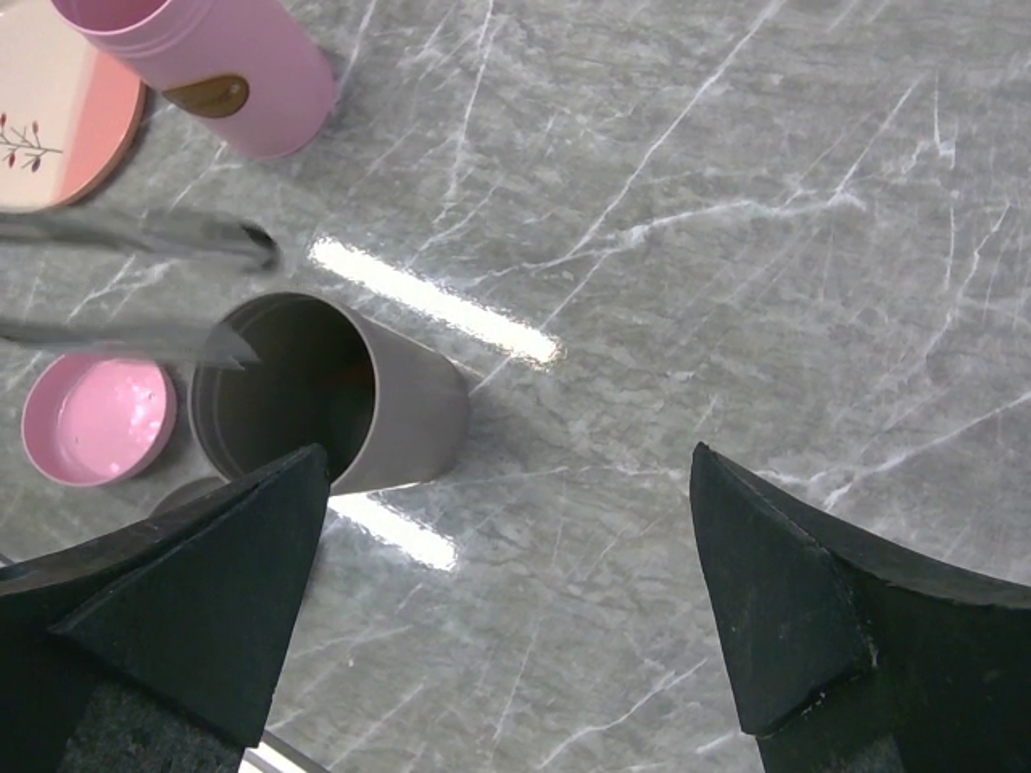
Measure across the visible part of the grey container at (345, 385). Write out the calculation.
Physical size ≈ 17.8 cm
Edges: (193, 376), (470, 414)
Size in the image = √((470 − 193)² + (414 − 376)²) = 280 px
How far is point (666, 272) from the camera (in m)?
0.44
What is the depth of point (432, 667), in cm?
43.5
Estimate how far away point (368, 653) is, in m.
0.44
